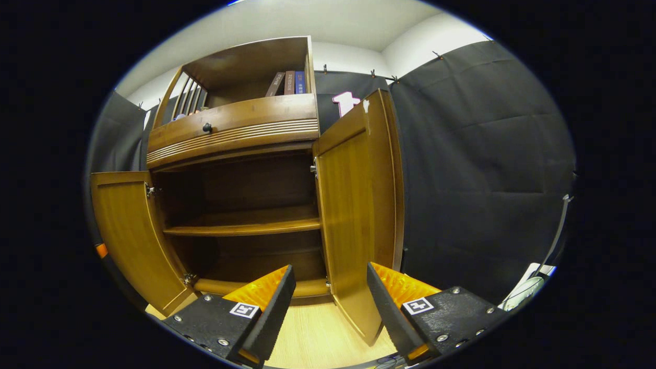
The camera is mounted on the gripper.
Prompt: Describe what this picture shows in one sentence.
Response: A fisheye view shows a two-jawed gripper in front of a brown wooden cabinet with its two lower doors open and empty shelves inside, with black fabric hanging around it.

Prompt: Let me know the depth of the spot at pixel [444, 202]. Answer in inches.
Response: 33.9 inches.

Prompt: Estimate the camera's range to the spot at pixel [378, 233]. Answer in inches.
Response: 6.4 inches.

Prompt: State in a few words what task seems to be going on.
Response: Opening or closing cabinet doors

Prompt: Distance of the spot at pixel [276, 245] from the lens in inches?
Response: 31.3 inches.

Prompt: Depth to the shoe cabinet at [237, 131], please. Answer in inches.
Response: 14.1 inches.

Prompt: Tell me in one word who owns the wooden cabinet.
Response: Unknown

